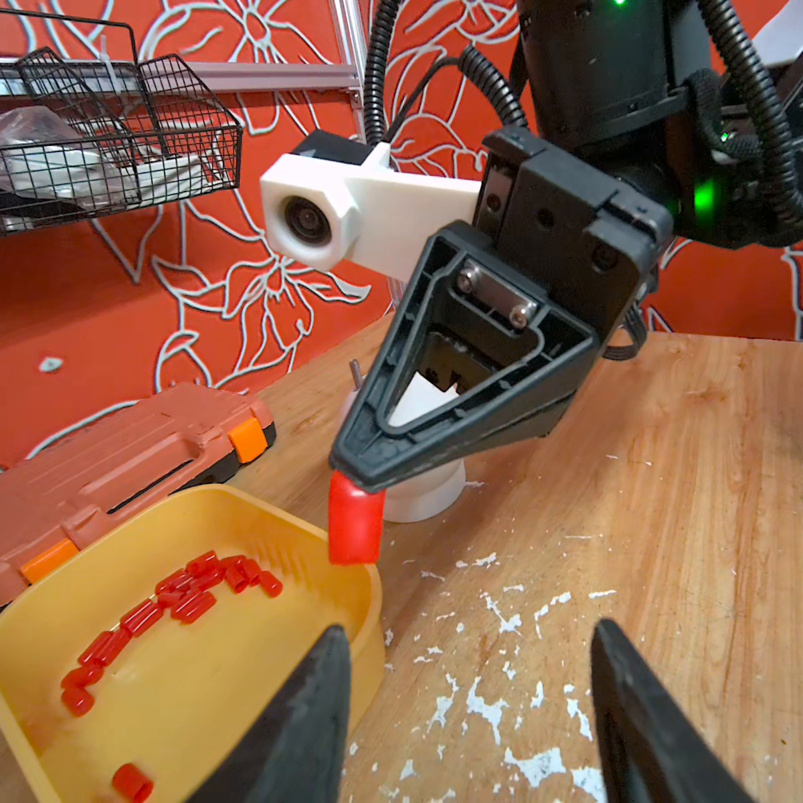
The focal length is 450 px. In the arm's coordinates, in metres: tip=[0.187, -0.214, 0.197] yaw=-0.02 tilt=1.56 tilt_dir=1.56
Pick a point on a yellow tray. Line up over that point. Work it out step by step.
Yellow tray: at (3, 656)
Spot straight below the gripper: below the image
Offset right in the image ≈ -0.314 m
Offset up in the image ≈ 0.117 m
Image right, in the arm's axes = (cos(yaw), sin(yaw)) = (cos(-0.02), sin(-0.02)) = (1.000, -0.020)
Image up, in the arm's axes = (-sin(yaw), cos(yaw)) = (0.020, 1.000)
Move = offset right × image right + offset up × image up = -0.314 × (1.000, -0.020) + 0.117 × (0.020, 1.000) = (-0.312, 0.123) m
Goal = tip + move = (0.187, -0.214) + (-0.312, 0.123) = (-0.125, -0.091) m
Distance to move = √((-0.312)² + 0.123²) = 0.335 m
Lined up already (within 0.02 m)? 0.335 ≥ 0.02, so no
